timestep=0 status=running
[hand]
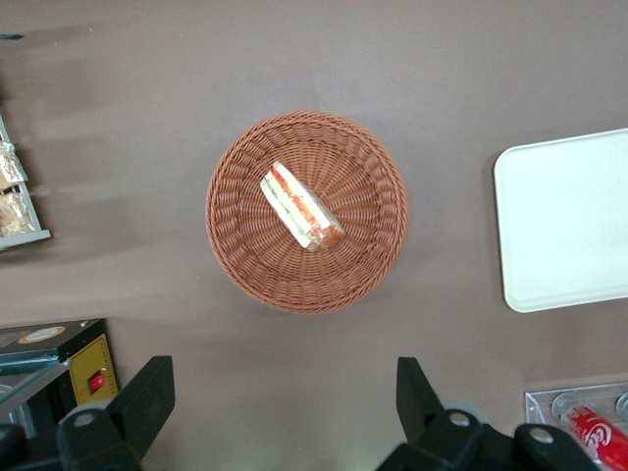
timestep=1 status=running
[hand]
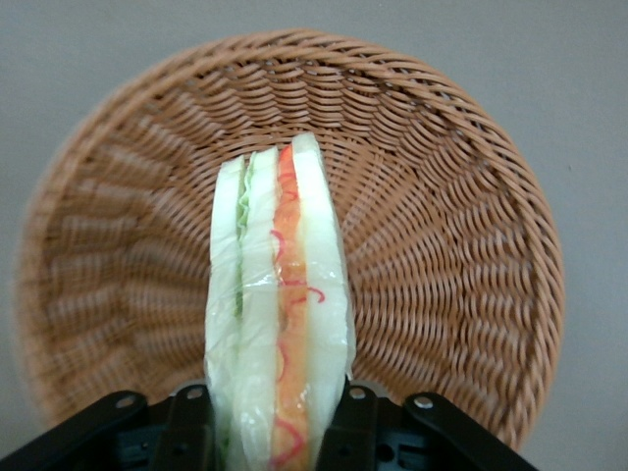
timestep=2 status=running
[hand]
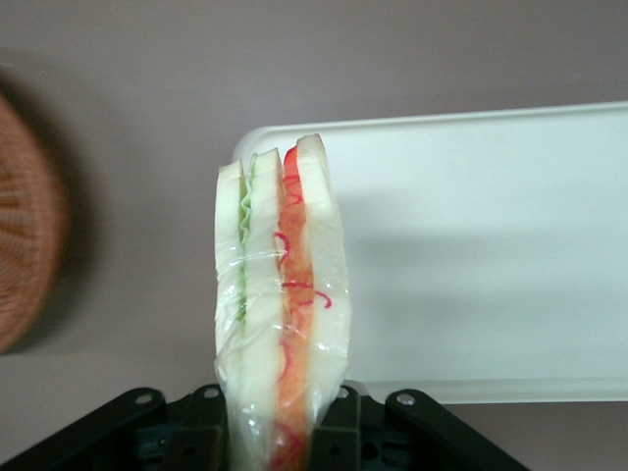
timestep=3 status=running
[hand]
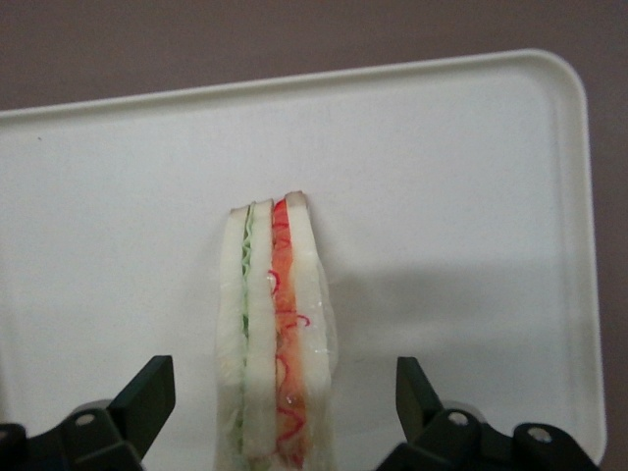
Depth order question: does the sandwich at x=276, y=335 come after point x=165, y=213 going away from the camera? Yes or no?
no

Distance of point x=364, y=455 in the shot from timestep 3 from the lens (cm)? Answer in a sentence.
Measured from the camera, point x=364, y=455 in the shot from timestep 3 is 24.0 centimeters away.

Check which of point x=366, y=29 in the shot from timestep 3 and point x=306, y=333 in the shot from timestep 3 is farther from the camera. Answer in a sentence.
Between point x=306, y=333 in the shot from timestep 3 and point x=366, y=29 in the shot from timestep 3, the one that lies farther from the camera is point x=366, y=29 in the shot from timestep 3.

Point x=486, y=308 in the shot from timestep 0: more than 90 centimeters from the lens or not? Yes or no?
no

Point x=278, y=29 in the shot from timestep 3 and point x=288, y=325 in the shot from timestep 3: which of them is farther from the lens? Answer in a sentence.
In terms of distance to the camera, between point x=278, y=29 in the shot from timestep 3 and point x=288, y=325 in the shot from timestep 3 the larger belongs to point x=278, y=29 in the shot from timestep 3.

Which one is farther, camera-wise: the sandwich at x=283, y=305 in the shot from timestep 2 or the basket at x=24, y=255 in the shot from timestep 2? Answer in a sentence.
Looking at the sandwich at x=283, y=305 in the shot from timestep 2 and the basket at x=24, y=255 in the shot from timestep 2, the one further back is the basket.

